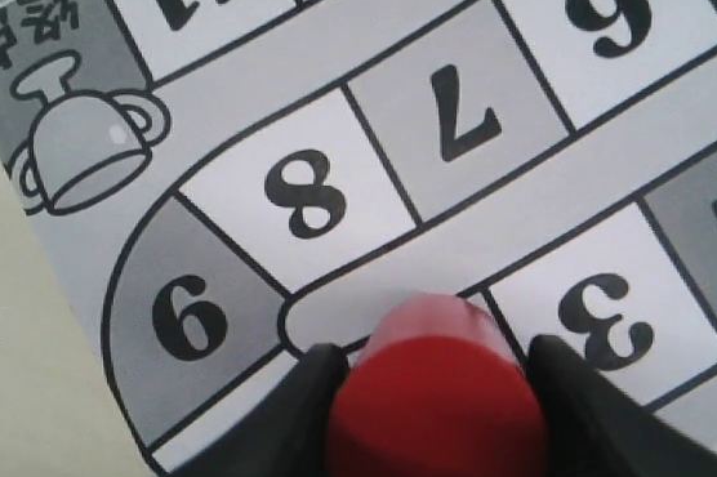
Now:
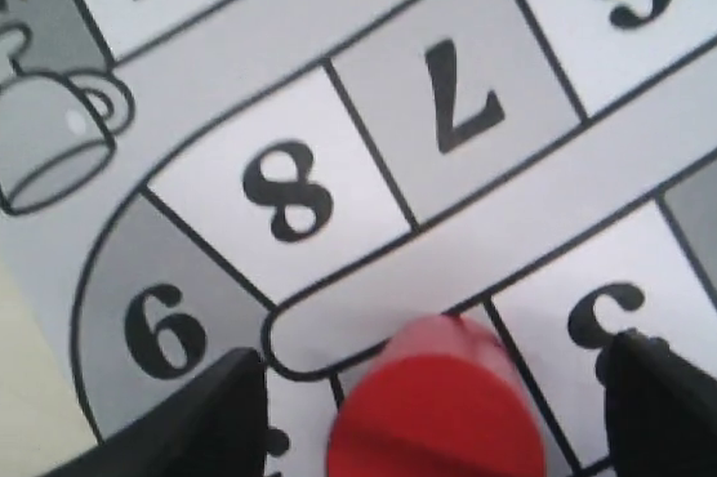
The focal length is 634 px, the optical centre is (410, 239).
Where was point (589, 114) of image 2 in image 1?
[577, 128]
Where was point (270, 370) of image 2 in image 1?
[286, 352]
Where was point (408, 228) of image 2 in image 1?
[413, 226]
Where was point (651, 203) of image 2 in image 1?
[633, 204]
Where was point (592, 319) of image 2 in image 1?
[581, 306]
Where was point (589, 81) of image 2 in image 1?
[577, 101]
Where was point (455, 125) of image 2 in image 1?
[457, 138]
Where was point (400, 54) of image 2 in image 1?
[408, 75]
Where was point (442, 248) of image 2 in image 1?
[445, 245]
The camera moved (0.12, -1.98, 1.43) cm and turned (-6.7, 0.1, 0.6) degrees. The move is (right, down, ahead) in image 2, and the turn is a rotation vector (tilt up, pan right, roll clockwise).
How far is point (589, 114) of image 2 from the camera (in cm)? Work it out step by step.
Match in image 1: (577, 128)
Lens distortion: small
Without the rotation = (577, 128) rotated by (6.7, -0.1, -0.6) degrees = (579, 48)
Parallax in y = 48 - 114 = -66 px
Pixels from centre = 48 - 239 = -191 px
Depth = (focal length * move down - pixels from centre * move ahead) / parallax = (634 * (-1.98) - (-191) * 1.43) / (-66) = (-1255.32 - (-273.13)) / (-66) = -982.19 / (-66) = 14.9 cm
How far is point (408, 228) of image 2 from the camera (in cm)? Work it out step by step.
Match in image 1: (413, 226)
Lens distortion: small
Without the rotation = (413, 226) rotated by (6.7, -0.1, -0.6) degrees = (411, 151)
Parallax in y = 151 - 228 = -77 px
Pixels from centre = 151 - 239 = -88 px
Depth = (focal length * move down - pixels from centre * move ahead) / parallax = (634 * (-1.98) - (-88) * 1.43) / (-77) = (-1255.32 - (-125.84)) / (-77) = -1129.48 / (-77) = 14.7 cm
